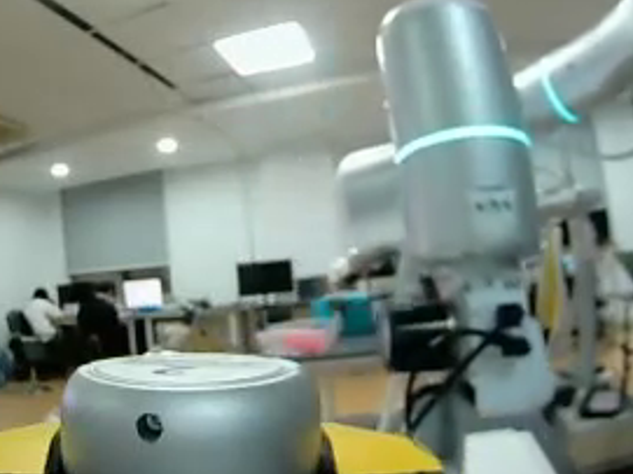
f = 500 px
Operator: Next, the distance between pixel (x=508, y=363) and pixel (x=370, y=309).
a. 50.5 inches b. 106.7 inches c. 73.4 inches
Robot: c
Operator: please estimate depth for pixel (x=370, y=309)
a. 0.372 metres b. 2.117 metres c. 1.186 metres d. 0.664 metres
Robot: b
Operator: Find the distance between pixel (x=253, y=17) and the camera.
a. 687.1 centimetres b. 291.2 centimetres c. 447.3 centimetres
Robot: b
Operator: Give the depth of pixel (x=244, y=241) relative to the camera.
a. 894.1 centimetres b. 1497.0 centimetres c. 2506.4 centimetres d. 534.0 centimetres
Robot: d
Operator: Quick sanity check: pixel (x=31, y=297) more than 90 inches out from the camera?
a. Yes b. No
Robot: a
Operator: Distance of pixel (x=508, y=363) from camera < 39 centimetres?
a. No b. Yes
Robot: b
